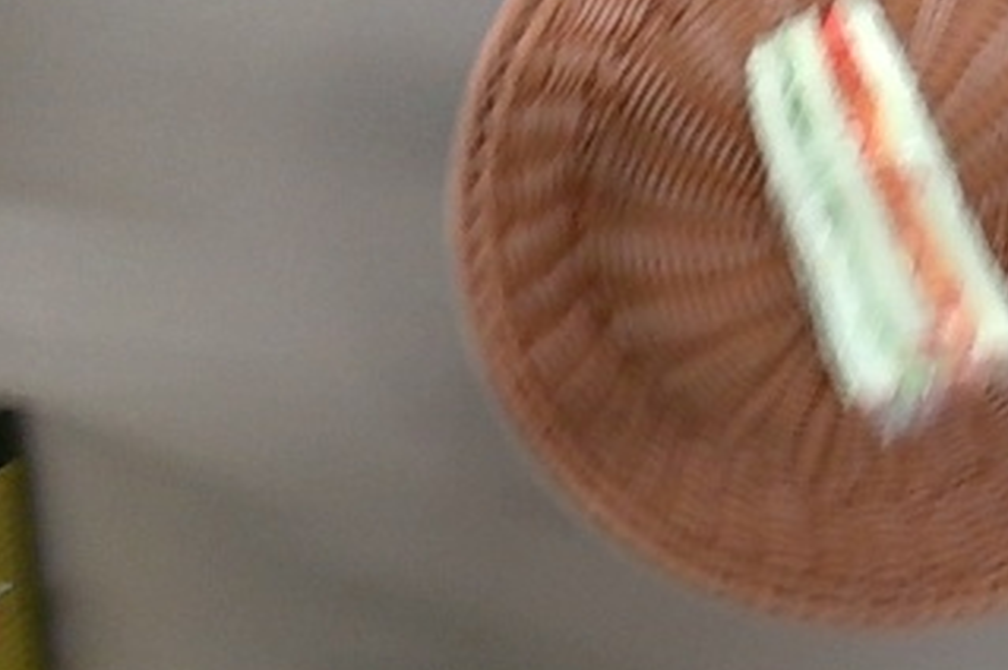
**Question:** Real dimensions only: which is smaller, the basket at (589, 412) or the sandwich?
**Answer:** The sandwich.

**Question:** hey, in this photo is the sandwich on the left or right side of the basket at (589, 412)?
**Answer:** Right.

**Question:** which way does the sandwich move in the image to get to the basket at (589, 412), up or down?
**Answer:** Down.

